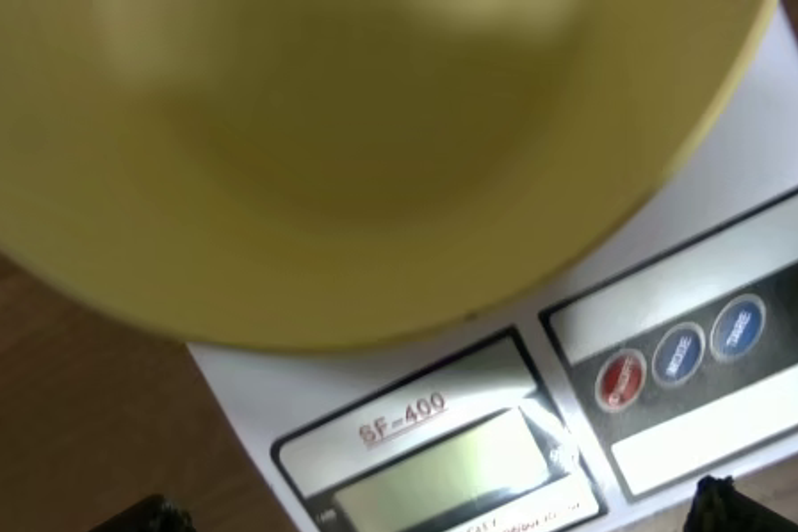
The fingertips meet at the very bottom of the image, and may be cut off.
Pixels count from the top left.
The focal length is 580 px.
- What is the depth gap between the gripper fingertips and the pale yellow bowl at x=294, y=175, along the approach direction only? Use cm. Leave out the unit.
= 4.6
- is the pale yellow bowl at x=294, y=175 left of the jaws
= yep
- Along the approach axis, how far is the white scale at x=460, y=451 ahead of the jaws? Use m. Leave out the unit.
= 0.042
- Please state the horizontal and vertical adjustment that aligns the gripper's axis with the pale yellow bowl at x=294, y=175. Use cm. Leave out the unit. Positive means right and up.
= -2.8, 4.7
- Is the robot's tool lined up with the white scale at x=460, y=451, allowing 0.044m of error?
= yep
